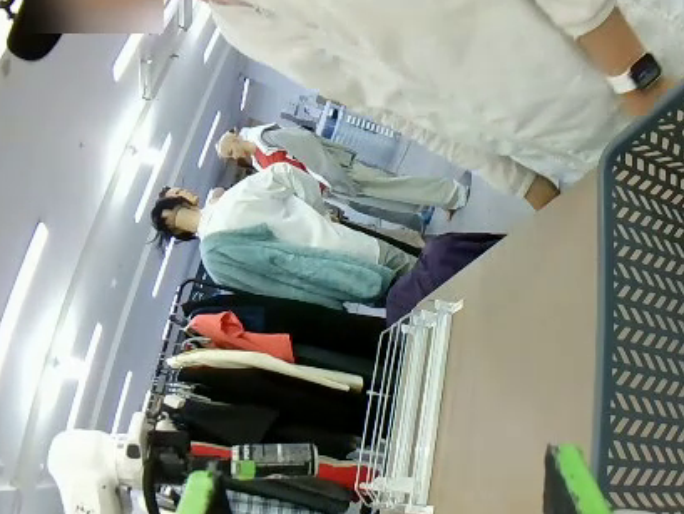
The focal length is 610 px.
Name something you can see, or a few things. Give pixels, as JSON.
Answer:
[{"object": "dark grey basket", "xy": [649, 352]}]

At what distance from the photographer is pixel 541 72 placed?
0.684 m

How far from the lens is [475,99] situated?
72.9 centimetres

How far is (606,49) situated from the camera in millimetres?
609

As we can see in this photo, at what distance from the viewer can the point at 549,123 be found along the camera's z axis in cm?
73.2
